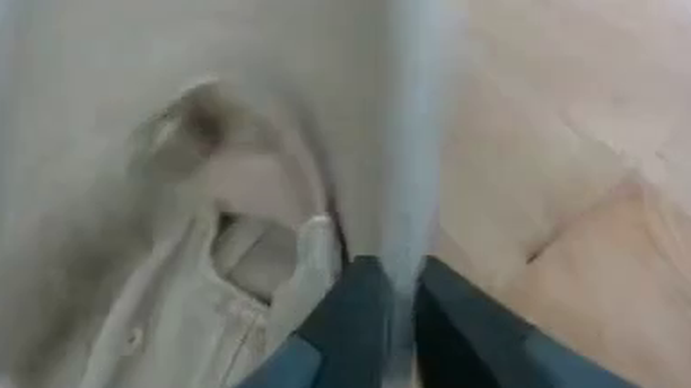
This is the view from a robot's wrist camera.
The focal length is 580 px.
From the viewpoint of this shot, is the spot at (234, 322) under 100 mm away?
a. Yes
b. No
b. No
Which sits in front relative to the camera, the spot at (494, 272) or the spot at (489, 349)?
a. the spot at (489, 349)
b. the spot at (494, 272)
a. the spot at (489, 349)
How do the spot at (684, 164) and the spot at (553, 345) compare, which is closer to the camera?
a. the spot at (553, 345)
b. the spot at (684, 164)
a. the spot at (553, 345)
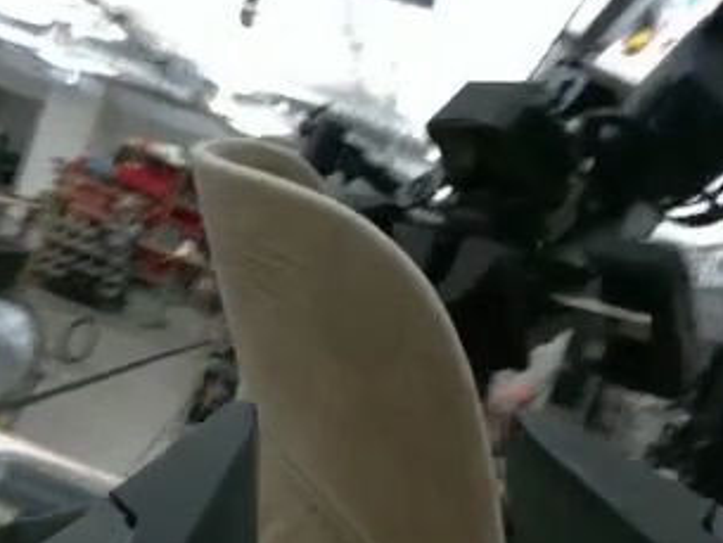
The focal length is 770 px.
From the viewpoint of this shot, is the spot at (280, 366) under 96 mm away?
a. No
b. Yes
a. No
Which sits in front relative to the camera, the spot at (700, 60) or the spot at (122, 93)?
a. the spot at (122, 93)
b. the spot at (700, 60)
b. the spot at (700, 60)
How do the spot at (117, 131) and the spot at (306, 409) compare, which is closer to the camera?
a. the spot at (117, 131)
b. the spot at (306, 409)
b. the spot at (306, 409)
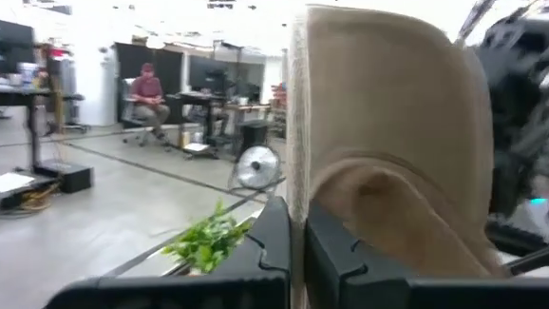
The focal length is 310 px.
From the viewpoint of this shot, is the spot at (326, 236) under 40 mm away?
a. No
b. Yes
a. No
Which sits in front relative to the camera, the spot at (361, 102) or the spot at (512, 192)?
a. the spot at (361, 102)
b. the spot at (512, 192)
a. the spot at (361, 102)
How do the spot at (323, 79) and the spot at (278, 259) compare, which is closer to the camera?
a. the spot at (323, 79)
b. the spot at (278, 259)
b. the spot at (278, 259)
